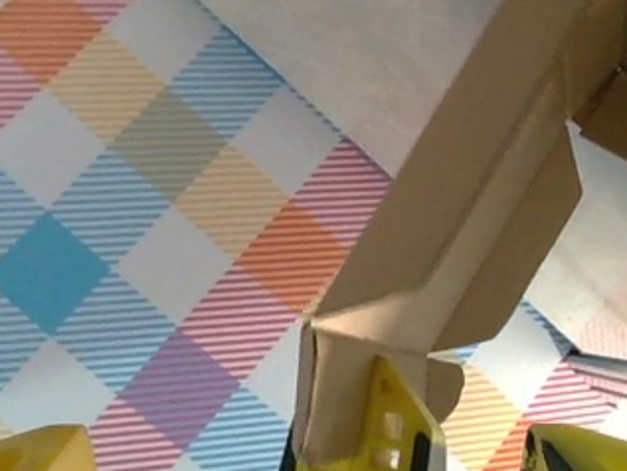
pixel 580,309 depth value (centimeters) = 72.1
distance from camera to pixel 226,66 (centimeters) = 81.0
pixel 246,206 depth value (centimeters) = 80.9
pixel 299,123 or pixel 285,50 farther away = pixel 299,123
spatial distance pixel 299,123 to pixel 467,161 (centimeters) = 62.9
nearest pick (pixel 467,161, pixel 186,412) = pixel 467,161
